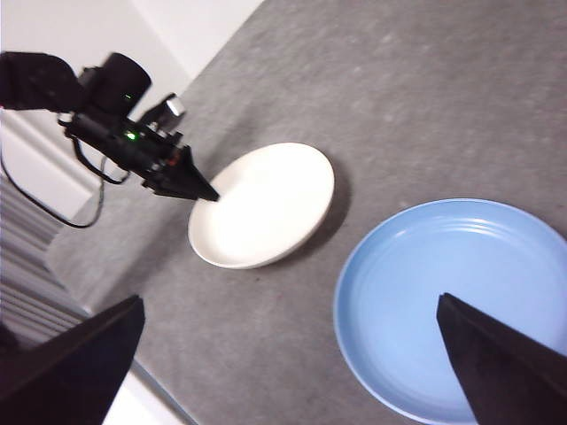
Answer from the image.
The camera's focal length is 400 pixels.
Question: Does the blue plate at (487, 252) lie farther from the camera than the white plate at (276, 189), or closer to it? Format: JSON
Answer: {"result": "closer"}

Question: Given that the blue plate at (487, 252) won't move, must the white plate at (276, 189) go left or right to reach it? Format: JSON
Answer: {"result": "right"}

